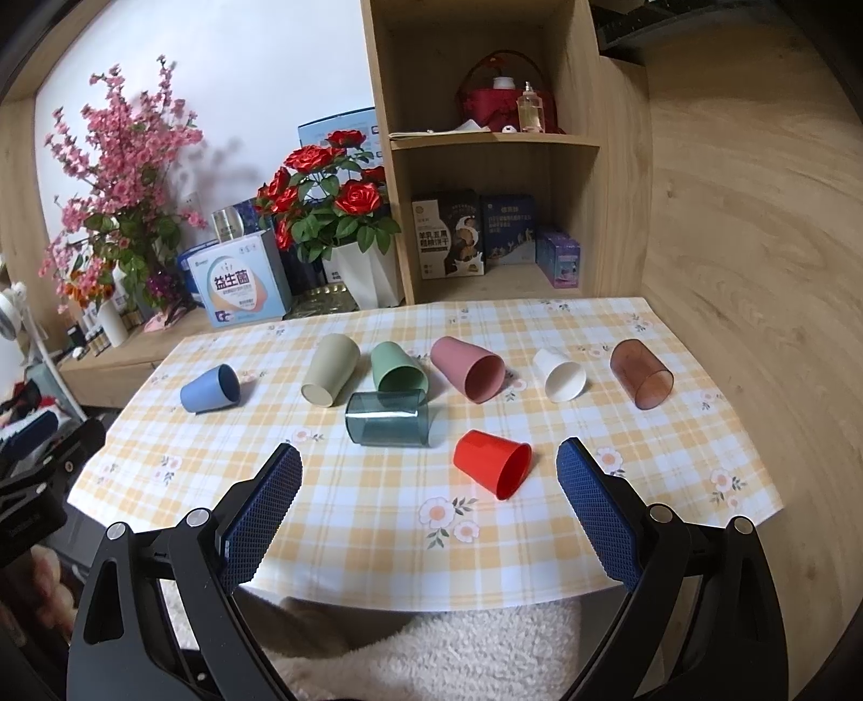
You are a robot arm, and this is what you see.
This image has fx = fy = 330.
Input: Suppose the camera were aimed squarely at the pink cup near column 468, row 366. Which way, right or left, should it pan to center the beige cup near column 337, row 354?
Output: Left.
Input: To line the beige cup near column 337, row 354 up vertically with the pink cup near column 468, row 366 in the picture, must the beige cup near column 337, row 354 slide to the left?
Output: No.
